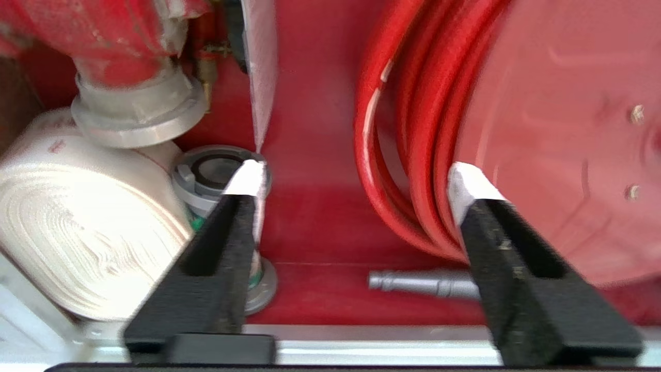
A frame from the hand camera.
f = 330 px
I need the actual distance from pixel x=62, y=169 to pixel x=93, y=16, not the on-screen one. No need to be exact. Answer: 15 cm
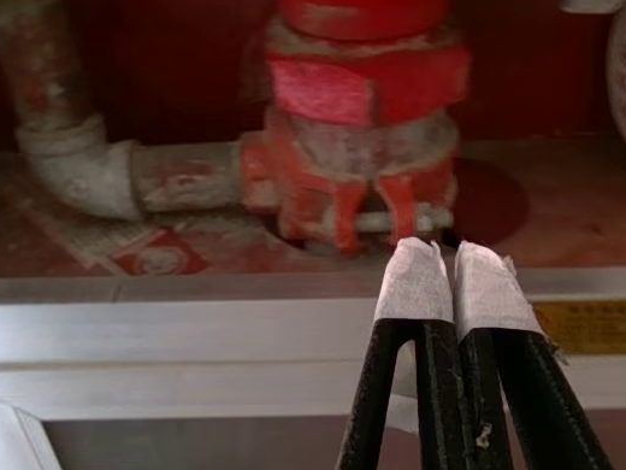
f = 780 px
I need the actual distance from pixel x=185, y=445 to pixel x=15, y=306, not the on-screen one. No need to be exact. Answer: 11 cm
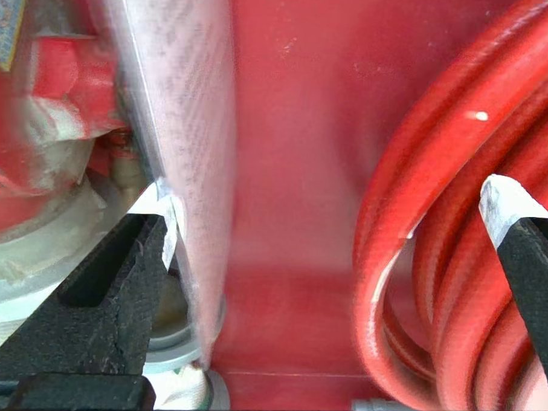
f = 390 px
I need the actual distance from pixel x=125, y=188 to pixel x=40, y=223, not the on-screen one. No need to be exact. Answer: 6 cm
